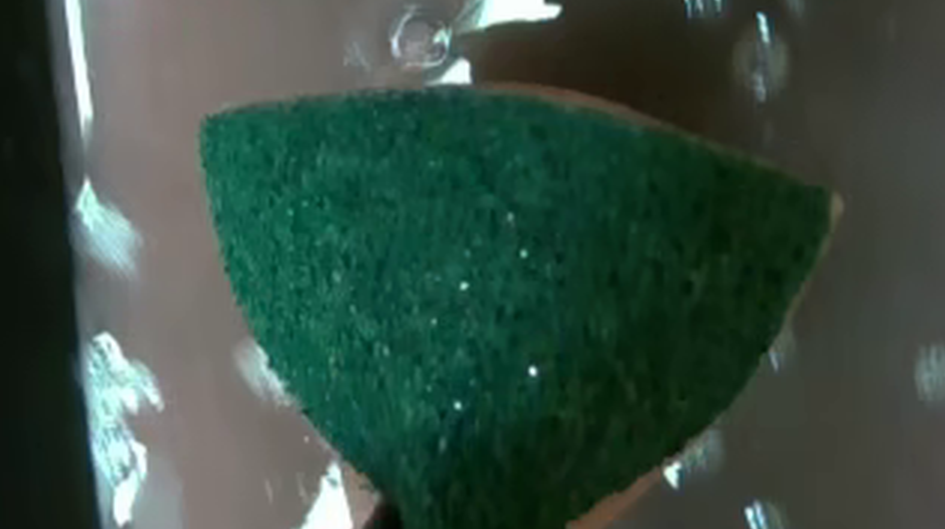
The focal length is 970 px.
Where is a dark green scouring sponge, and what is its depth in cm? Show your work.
Position in the image: (518, 267)
Endpoints: (308, 100), (667, 454)
Apparent span = sqrt((667 - 308)**2 + (454 - 100)**2) = 504 px
Real span ~ 4.4 cm
Distance from the camera = focal length * real span / apparent span = 970 * 4.4 / 504 = 8.5 cm
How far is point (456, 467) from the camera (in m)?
0.076
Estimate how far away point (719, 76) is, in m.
0.142
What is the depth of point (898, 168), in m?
0.140
